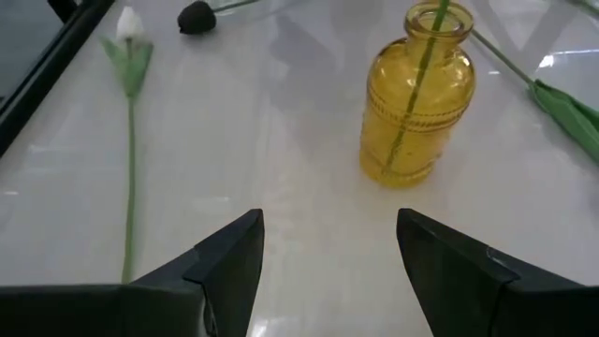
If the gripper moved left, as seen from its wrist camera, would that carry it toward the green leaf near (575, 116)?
no
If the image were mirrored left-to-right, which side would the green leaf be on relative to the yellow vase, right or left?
left
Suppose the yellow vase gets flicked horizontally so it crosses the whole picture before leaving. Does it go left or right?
left
